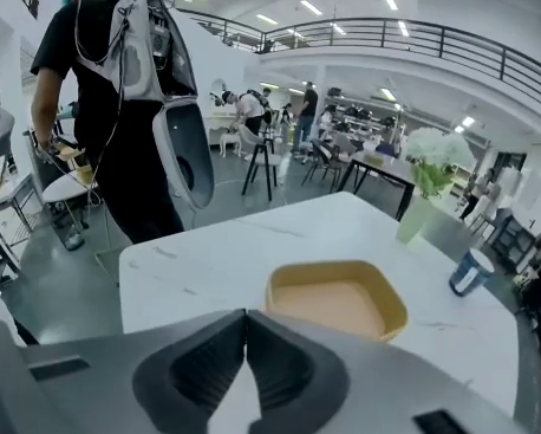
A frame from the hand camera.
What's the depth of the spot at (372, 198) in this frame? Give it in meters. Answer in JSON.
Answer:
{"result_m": 2.724}
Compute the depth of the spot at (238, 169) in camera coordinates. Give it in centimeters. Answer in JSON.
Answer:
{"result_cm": 280.5}
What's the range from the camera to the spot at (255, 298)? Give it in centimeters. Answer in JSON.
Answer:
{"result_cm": 24.3}
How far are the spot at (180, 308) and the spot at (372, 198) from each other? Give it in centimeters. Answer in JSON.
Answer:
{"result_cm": 311.2}
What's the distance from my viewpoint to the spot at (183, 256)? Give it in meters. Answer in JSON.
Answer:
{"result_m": 0.283}
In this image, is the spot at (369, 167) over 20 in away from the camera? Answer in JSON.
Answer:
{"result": true}
